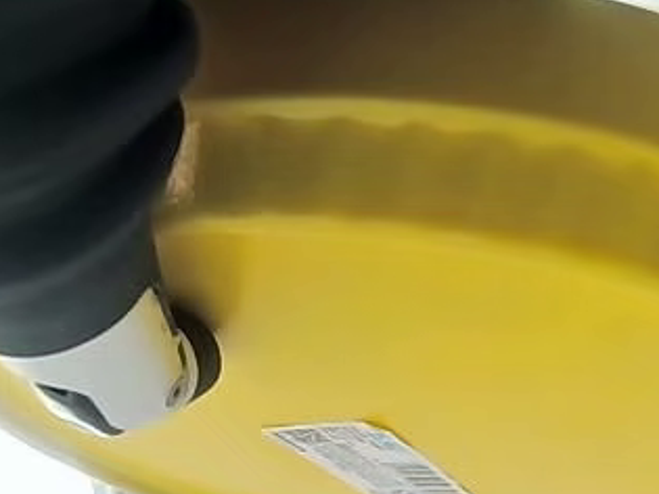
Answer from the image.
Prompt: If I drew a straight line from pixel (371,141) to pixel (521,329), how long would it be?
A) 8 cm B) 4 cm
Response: B) 4 cm

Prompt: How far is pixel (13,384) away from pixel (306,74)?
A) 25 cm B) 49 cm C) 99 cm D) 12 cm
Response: D) 12 cm

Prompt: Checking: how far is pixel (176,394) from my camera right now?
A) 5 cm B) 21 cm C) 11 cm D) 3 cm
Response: C) 11 cm

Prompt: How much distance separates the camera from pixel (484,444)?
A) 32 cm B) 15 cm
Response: B) 15 cm

